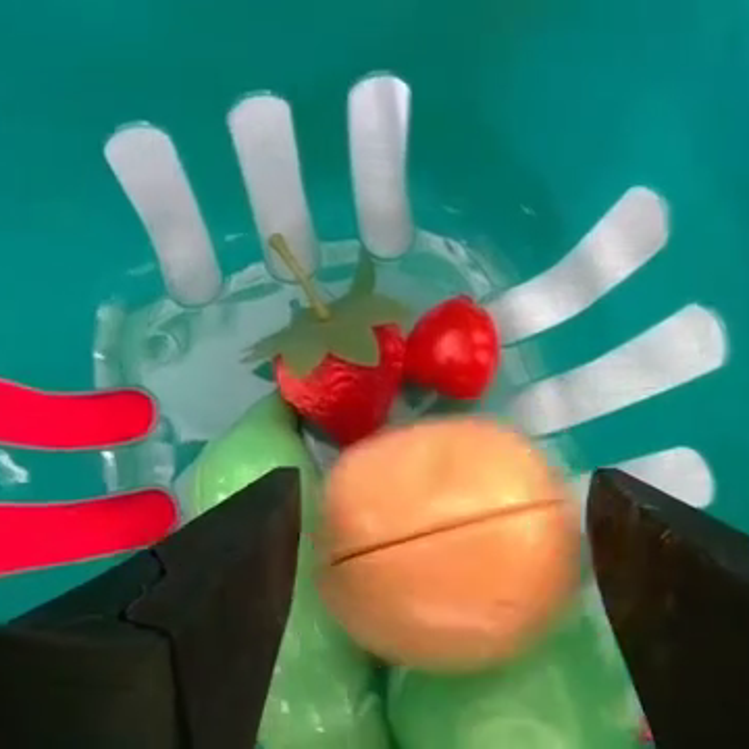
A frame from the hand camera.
Would you say the small red fruit at x=448, y=348 is closer to the viewer than the round brown fruit at x=448, y=544, or farther from the viewer?
Farther.
The round brown fruit at x=448, y=544 wider than 6.2 cm? Yes or no?
No.
Hey, how would you shift the red strawberry at x=338, y=390 so it ends up where the round brown fruit at x=448, y=544 is? Use the camera's left/right, up/down and forward/back. In cm, please.
2.0 cm to the right, 2.3 cm down, 4.1 cm back.
To reach the small red fruit at x=448, y=348, which vertical direction in the picture must the round brown fruit at x=448, y=544 travel?
Up.
